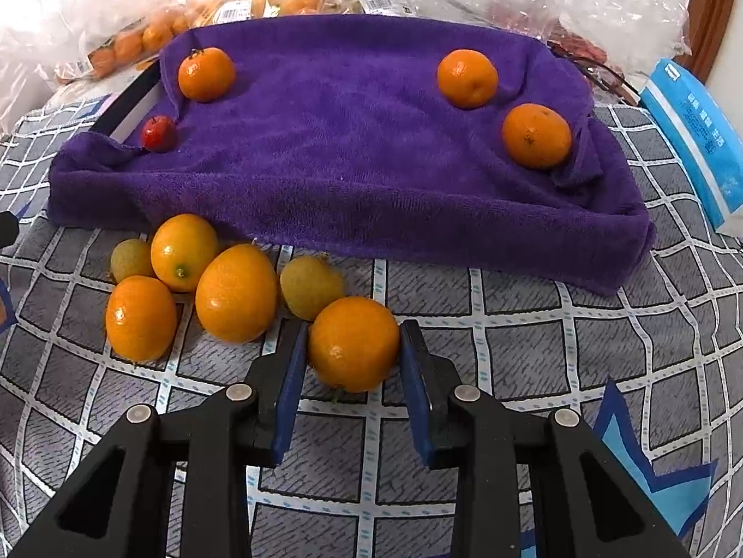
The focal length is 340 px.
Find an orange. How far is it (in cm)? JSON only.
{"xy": [353, 344], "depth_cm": 9.8}
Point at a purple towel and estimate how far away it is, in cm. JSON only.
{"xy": [335, 144], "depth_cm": 18.2}
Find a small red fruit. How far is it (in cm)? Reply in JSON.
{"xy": [160, 132], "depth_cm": 17.9}
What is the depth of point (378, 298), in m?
0.138
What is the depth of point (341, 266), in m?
0.146
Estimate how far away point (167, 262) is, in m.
0.122
